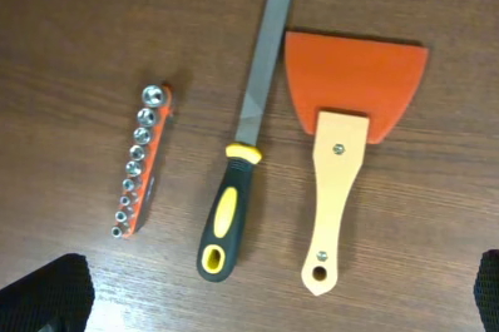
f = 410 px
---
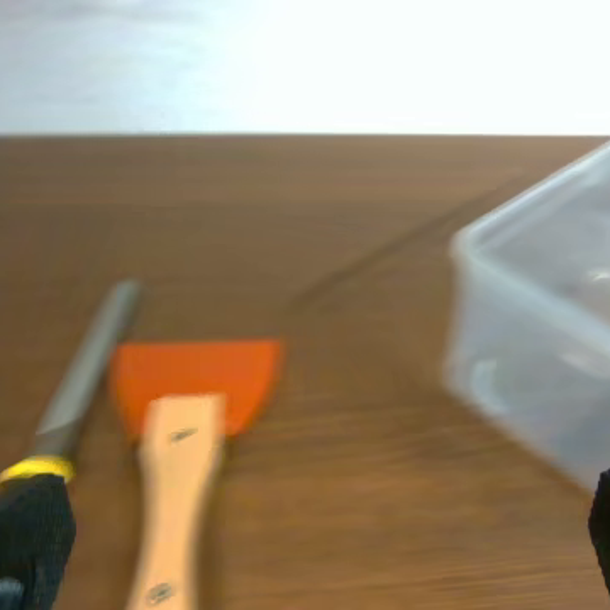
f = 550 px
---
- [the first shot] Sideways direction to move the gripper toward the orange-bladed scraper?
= right
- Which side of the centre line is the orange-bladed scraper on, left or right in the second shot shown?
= left
